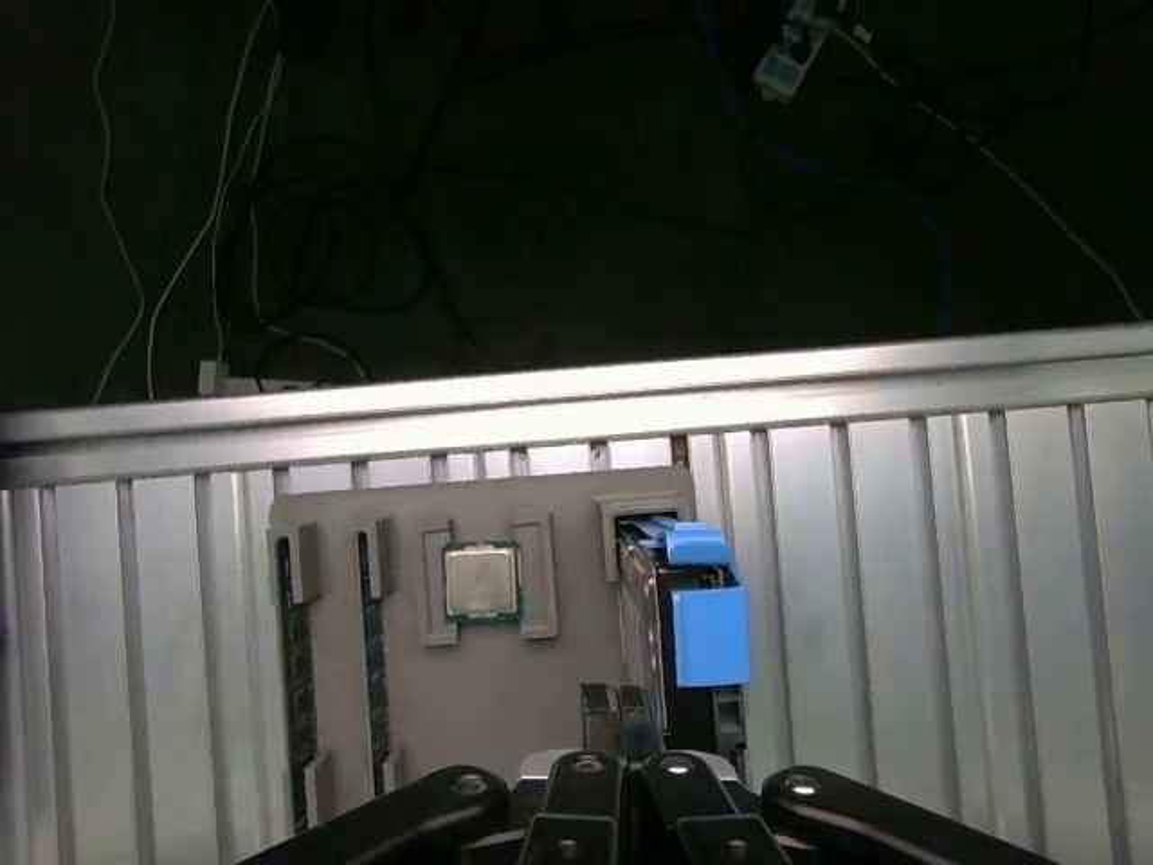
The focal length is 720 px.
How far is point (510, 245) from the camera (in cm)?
120.0
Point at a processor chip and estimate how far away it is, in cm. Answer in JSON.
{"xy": [481, 572], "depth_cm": 33.3}
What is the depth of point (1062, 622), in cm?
35.1
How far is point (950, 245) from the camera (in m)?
1.204
